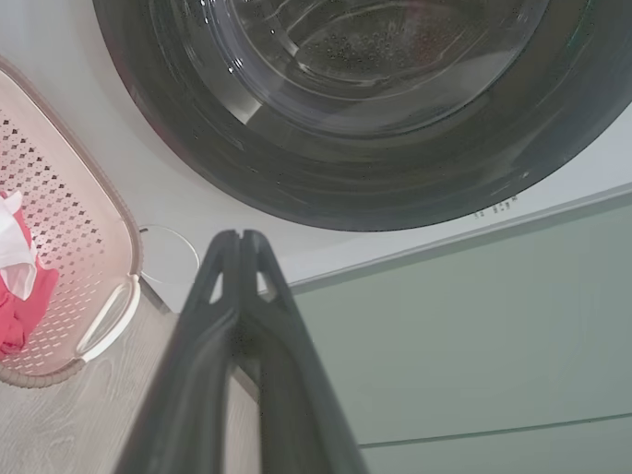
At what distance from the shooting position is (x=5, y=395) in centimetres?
46.5

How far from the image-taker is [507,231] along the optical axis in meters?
0.577

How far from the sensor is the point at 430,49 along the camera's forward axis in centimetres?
45.3

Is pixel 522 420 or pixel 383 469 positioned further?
pixel 383 469

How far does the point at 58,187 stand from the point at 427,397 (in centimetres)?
66.2

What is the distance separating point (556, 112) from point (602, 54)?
57 millimetres

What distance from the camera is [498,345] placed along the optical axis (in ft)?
2.285

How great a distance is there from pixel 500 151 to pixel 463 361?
0.385 meters

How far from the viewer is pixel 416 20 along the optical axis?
0.443 m

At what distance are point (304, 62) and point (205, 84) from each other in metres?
0.111

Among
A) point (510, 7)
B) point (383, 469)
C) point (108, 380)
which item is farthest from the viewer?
point (383, 469)

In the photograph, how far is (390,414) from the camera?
2.766 feet

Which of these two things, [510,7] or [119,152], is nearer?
[510,7]

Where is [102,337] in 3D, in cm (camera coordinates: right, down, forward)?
(-20.9, 9.9, 42.4)

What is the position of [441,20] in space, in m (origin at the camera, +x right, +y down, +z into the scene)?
(0.118, -0.206, 0.437)

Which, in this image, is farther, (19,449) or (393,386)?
(393,386)

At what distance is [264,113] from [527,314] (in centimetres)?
44.8

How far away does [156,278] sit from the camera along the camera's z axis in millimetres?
675

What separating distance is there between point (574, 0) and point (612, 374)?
0.556 m

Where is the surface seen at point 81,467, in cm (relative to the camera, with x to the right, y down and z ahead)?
(-28.7, 28.6, 52.6)

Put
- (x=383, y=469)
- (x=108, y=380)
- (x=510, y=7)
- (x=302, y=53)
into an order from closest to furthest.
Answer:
1. (x=510, y=7)
2. (x=302, y=53)
3. (x=108, y=380)
4. (x=383, y=469)

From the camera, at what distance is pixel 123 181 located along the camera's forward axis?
566mm

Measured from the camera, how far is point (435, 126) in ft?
1.529
